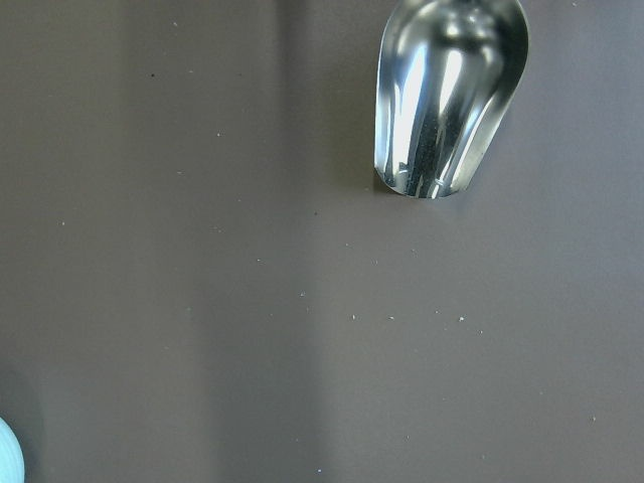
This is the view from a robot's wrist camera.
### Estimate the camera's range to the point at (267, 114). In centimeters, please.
35.7

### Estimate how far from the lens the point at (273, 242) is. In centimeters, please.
35.9

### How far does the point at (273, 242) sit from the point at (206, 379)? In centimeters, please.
12.0

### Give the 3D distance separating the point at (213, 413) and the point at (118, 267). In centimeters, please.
13.7

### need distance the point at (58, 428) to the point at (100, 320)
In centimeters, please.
9.5

